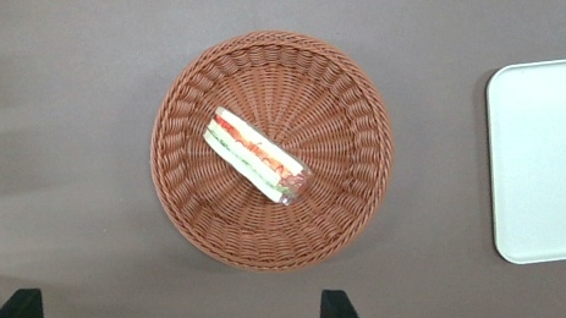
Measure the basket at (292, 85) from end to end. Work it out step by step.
Physical span ~ 28.8 cm
Endpoints: (152, 134), (390, 168)
Span in pixels = sqrt((390 - 152)**2 + (168 - 134)**2) = 240 px
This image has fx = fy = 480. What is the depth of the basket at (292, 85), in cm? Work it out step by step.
Distance from the camera = focal length * physical span / span in pixels = 480 * 28.8 / 240 = 57.6 cm
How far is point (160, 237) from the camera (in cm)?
63.9
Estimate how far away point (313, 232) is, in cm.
60.8
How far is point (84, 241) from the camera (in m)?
0.64
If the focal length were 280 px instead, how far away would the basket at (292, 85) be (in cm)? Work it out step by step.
Distance from the camera = focal length * physical span / span in pixels = 280 * 28.8 / 240 = 33.6 cm
